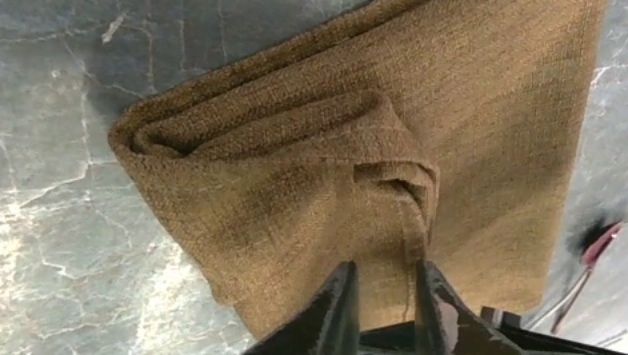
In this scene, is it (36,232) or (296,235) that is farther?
(296,235)

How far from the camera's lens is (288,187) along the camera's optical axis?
0.163 m

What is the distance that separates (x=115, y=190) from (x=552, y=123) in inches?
6.30

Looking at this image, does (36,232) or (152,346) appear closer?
(36,232)

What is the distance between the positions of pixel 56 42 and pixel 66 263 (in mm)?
68

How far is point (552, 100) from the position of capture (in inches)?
8.30

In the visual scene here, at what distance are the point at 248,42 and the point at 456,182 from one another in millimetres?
114

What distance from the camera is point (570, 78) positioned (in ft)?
0.673

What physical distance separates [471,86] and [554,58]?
0.119 ft

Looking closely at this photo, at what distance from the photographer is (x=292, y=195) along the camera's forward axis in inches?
6.50

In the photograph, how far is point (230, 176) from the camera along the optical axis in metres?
0.152

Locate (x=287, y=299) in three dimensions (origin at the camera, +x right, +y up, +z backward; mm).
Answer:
(-9, -43, -203)

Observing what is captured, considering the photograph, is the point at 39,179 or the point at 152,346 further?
the point at 152,346

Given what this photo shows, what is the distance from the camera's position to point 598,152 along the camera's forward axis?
303 millimetres

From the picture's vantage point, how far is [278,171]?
0.519 ft

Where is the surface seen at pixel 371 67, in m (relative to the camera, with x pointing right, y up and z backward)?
(0.016, 0.031, -0.162)

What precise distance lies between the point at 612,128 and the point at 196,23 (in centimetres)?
24.2

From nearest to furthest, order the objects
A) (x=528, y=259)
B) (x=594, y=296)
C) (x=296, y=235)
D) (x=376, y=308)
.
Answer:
1. (x=296, y=235)
2. (x=376, y=308)
3. (x=528, y=259)
4. (x=594, y=296)

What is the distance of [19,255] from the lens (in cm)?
15.6

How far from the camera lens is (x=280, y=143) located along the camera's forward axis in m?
0.159

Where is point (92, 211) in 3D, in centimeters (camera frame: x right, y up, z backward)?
(-5.7, -0.9, -15.8)

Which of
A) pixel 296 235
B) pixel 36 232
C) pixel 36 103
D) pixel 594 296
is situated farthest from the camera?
pixel 594 296

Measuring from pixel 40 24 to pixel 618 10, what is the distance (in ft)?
0.665
